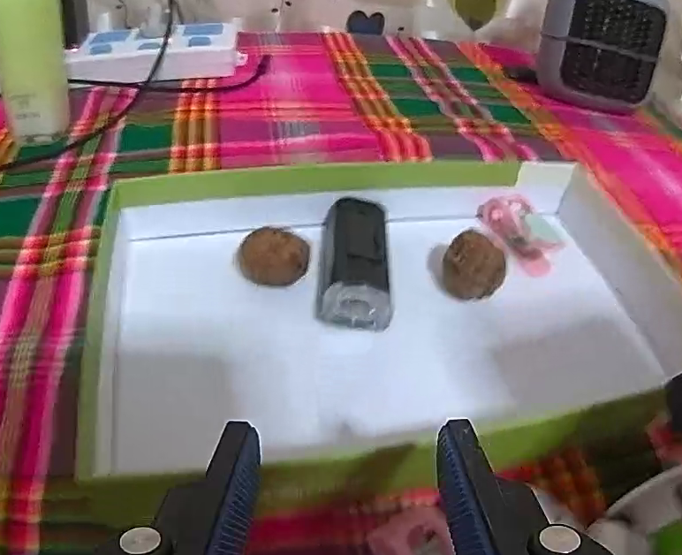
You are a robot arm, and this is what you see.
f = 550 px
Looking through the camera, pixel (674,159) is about 401 mm away.
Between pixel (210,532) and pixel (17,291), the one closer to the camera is pixel (210,532).
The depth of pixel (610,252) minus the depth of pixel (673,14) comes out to -272 mm.
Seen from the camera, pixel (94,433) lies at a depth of 147 mm.
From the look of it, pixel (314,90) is 404 mm from the camera.
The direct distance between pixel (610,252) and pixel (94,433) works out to 248 mm.
